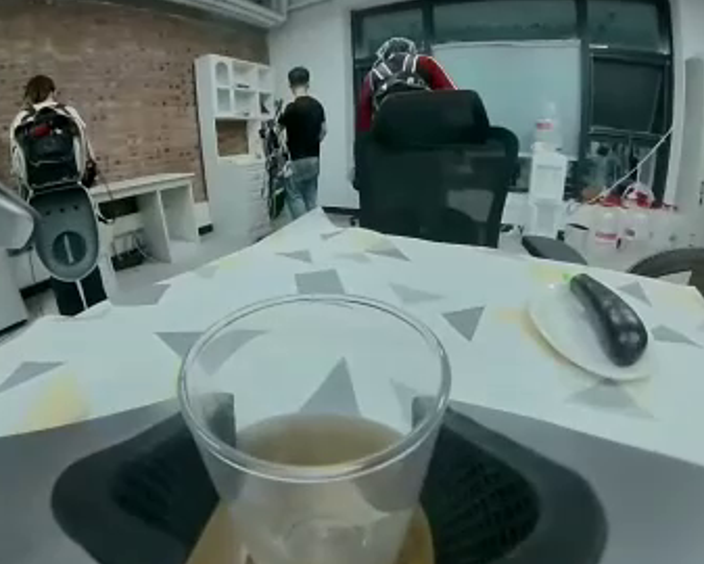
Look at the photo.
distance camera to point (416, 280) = 42.1 centimetres.
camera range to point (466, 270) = 44.4 centimetres.
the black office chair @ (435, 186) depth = 91.1 centimetres.
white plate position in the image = (571, 333)
